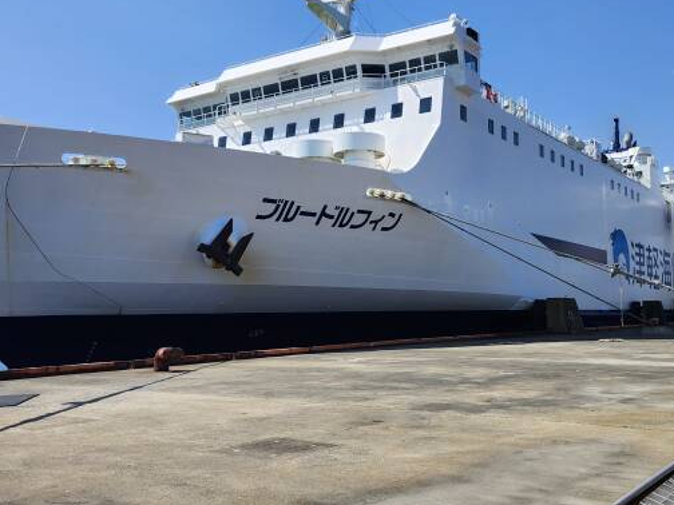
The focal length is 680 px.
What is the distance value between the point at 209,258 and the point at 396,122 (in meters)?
8.15

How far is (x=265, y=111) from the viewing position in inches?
884

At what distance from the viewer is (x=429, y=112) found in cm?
1938

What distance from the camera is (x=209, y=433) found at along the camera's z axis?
6.50 meters

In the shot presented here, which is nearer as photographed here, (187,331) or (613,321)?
(187,331)

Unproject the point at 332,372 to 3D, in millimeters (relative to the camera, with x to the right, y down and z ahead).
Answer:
(-67, 2084, 11924)

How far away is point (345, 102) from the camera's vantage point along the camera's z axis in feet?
70.3

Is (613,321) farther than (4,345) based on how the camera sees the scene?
Yes

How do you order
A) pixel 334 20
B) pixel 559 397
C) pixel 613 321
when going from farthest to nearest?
pixel 613 321, pixel 334 20, pixel 559 397

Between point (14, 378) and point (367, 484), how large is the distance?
8.88m

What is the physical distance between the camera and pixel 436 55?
20.8 metres

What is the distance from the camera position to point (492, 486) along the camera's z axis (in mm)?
4466

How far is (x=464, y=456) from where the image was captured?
538 centimetres

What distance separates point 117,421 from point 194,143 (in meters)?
8.54

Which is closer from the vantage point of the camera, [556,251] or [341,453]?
[341,453]

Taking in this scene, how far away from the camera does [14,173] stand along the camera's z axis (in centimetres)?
1311

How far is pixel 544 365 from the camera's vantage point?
12.6 metres

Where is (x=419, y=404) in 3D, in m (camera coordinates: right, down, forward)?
(0.99, 1.82, 8.12)

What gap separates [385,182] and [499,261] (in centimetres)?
553

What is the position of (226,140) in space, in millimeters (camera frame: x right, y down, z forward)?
(-3748, -3838, 23802)

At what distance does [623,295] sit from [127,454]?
3065cm

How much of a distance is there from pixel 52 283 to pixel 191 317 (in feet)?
9.95

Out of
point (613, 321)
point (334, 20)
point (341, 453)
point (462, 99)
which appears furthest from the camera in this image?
point (613, 321)
